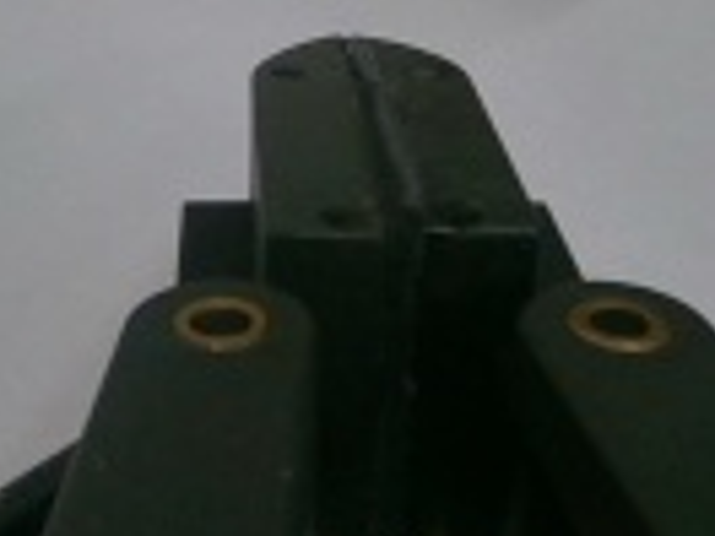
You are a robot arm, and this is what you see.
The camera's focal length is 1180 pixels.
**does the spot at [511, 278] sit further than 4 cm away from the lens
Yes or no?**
Yes

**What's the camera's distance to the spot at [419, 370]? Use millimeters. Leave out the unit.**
85

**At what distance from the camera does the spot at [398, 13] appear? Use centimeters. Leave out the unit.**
22.4

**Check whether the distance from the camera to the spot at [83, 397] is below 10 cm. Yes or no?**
No

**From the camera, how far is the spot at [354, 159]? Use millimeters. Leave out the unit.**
91

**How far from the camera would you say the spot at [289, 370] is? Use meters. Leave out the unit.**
0.070

